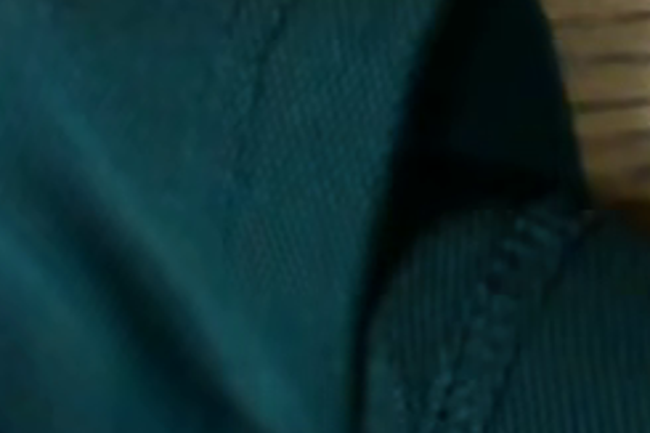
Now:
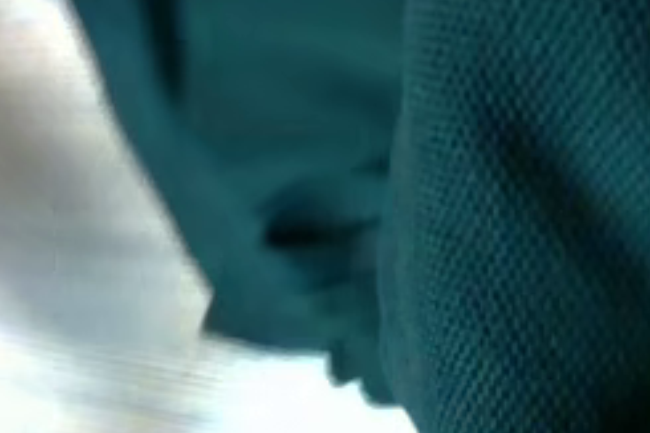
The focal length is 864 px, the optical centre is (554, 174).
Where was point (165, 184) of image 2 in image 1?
out of view
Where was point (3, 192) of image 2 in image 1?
out of view
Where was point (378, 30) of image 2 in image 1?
out of view
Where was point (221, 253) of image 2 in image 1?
out of view
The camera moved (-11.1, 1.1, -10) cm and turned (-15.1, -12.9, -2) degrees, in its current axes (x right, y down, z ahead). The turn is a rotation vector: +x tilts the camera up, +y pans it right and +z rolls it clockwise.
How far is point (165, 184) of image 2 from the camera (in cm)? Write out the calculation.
Match in image 1: out of view, so can't triangulate
Estimated depth ~ 31.4 cm
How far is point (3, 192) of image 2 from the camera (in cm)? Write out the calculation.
Match in image 1: out of view, so can't triangulate
Estimated depth ~ 36.4 cm
